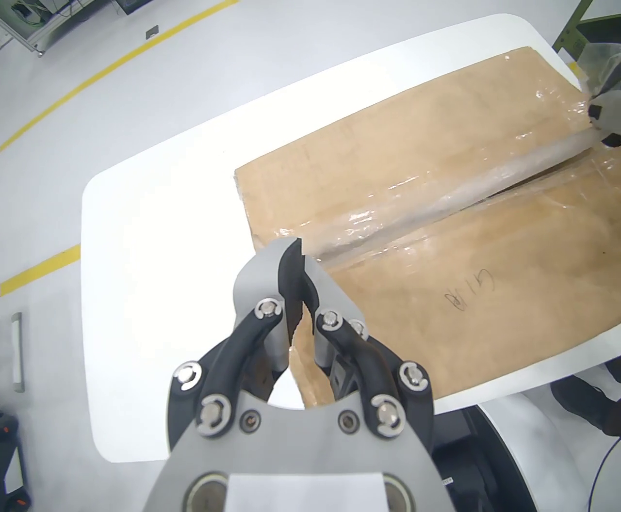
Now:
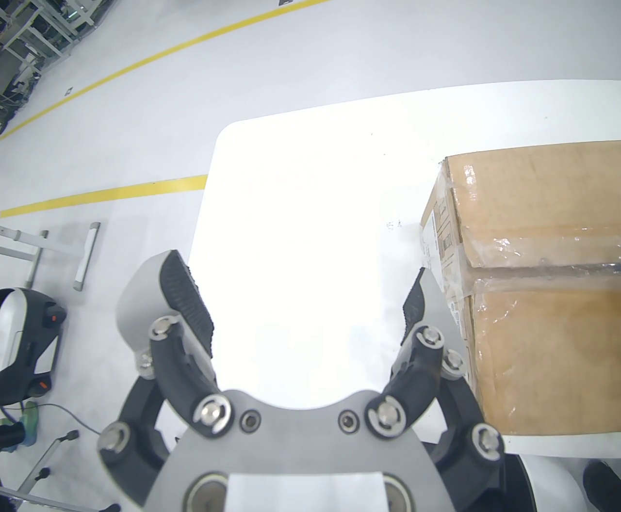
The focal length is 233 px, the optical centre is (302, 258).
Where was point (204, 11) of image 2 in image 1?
[73, 64]
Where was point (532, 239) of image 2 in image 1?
[313, 226]
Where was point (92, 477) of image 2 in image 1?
out of view
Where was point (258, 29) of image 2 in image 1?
[131, 68]
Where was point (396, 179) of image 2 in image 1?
hidden
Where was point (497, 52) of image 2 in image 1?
[356, 36]
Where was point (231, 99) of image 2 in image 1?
[121, 143]
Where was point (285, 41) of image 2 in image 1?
[161, 73]
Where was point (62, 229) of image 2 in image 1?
out of view
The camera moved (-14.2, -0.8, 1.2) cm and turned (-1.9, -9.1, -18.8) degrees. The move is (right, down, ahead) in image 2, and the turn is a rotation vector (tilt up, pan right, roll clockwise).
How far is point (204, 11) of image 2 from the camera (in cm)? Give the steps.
In image 1: (73, 64)
Lens distortion: too large to triangulate
Estimated depth ≈ 191.3 cm
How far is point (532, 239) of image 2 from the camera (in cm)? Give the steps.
In image 1: (313, 226)
Lens distortion: too large to triangulate
Estimated depth ≈ 18.2 cm
